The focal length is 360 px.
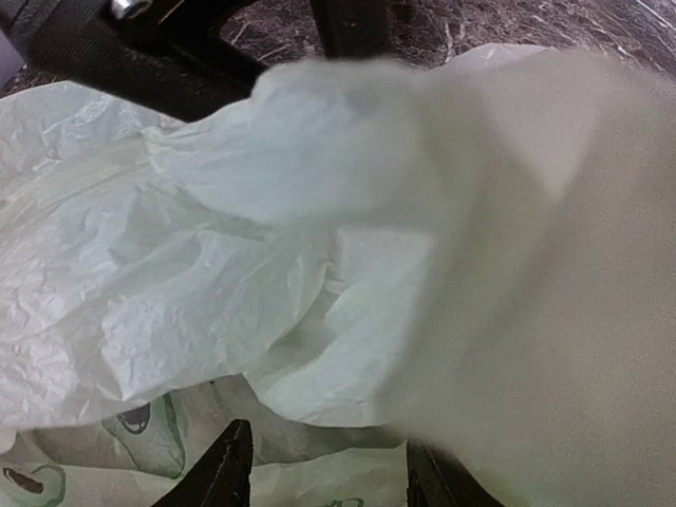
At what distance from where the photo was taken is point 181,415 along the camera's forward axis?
0.128 meters

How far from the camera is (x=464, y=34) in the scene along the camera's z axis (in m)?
0.190

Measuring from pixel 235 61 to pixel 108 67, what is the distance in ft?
0.183

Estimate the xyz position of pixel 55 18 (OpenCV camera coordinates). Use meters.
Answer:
(-0.043, -0.037, 0.037)

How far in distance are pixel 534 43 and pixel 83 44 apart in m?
0.249

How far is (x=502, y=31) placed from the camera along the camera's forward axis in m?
0.190

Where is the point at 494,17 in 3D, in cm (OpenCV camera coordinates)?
(11.5, -16.3, 19.4)

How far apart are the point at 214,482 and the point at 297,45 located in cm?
22.2

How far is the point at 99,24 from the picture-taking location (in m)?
0.042

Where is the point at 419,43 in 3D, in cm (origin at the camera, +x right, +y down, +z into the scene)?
(5.5, -12.8, 19.0)

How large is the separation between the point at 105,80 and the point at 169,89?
0.039ft

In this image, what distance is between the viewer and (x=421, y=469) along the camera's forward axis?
76 mm

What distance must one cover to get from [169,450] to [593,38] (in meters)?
0.360

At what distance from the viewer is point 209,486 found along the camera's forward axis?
0.061 m

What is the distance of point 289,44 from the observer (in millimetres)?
199

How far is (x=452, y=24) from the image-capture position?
0.194m

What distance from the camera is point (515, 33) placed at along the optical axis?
0.618ft
